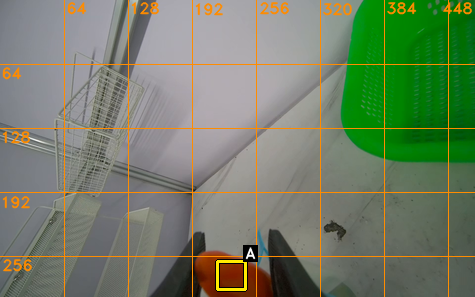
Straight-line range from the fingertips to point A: 22 mm.
